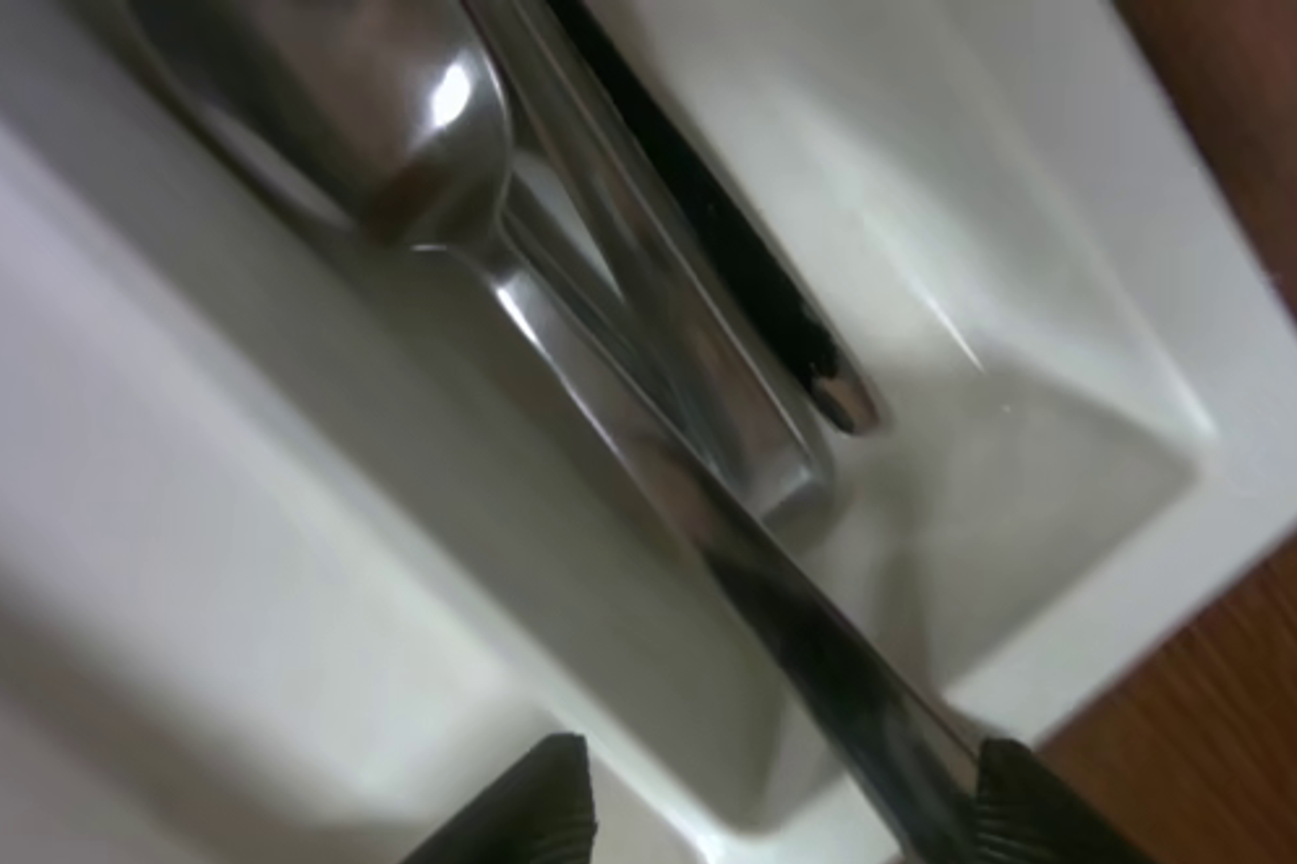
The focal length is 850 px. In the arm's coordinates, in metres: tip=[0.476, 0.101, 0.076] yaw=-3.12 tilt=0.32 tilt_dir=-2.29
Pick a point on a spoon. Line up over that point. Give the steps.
Spoon: at (343, 90)
Going straight down, the gripper lands at: (688, 565)
Gap right in the picture ≈ -0.052 m
Gap up in the picture ≈ 0.082 m
Picture right, in the arm's axes = (cos(yaw), sin(yaw)) = (cos(-3.12), sin(-3.12)) = (-1.000, -0.022)
Picture up, in the arm's axes = (-sin(yaw), cos(yaw)) = (0.022, -1.000)
Move = gap right · picture right + gap up · picture up = -0.052 · (-1.000, -0.022) + 0.082 · (0.022, -1.000) = (0.054, -0.081) m
Target = tip + move = (0.476, 0.101) + (0.054, -0.081) = (0.530, 0.020) m
Distance to move = √(0.054² + (-0.081)²) = 0.097 m
Lined up already (within 0.02 m)? 0.097 ≥ 0.02, so no
